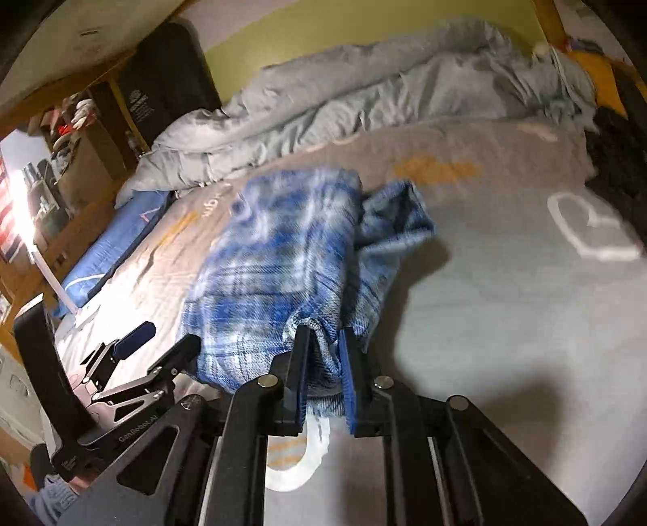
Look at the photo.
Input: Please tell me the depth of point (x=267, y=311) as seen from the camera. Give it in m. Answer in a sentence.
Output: Along the camera's viewing axis, point (x=267, y=311) is 0.147 metres out.
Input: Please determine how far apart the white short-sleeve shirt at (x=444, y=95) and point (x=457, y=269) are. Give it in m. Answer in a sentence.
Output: I'd need a view that shows the white short-sleeve shirt, and this one doesn't.
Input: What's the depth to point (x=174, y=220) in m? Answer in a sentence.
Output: Along the camera's viewing axis, point (x=174, y=220) is 0.646 metres out.
